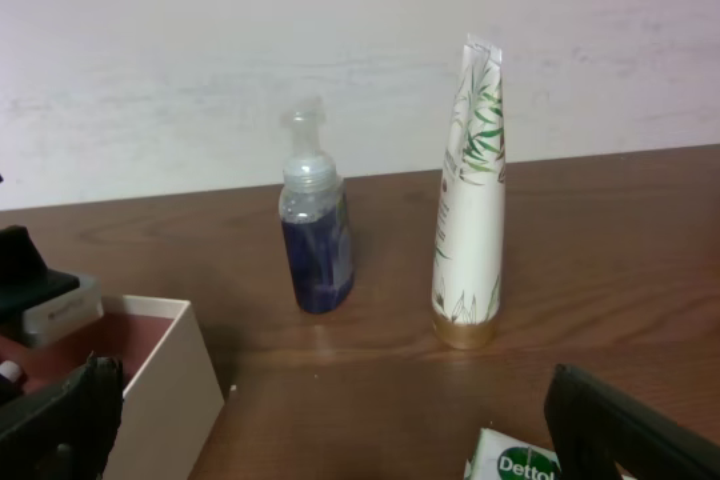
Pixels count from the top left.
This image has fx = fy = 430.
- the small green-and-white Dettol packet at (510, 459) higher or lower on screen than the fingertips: Lower.
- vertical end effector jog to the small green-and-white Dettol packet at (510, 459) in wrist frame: Down by 12.0 centimeters.
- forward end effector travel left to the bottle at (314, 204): 23.5 centimeters.
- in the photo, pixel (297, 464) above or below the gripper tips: Below.
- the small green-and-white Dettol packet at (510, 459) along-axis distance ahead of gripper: 7.9 centimeters.
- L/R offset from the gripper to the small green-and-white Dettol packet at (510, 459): Right by 8.9 centimeters.
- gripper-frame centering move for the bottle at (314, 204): Left by 1.5 centimeters, down by 4.1 centimeters.
